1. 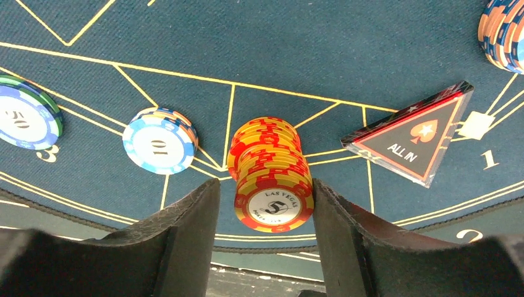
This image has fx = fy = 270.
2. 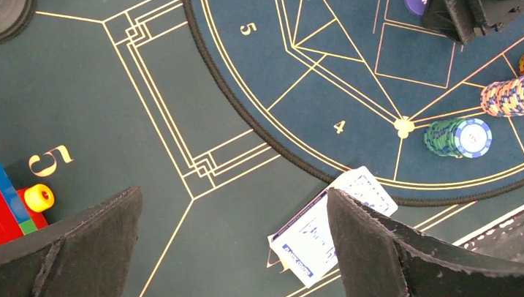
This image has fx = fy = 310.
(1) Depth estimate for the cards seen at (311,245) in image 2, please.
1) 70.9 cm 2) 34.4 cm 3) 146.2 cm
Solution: 2) 34.4 cm
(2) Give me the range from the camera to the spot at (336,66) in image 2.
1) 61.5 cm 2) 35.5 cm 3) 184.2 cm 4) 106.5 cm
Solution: 2) 35.5 cm
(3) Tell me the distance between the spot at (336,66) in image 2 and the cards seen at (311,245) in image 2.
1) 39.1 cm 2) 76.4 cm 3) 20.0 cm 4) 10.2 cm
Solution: 3) 20.0 cm
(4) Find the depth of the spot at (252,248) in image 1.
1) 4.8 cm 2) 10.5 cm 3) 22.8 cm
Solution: 3) 22.8 cm
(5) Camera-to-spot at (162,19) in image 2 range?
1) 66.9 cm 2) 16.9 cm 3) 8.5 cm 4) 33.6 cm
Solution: 4) 33.6 cm
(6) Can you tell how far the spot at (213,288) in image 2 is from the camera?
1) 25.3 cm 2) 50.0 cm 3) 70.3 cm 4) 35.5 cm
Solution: 4) 35.5 cm
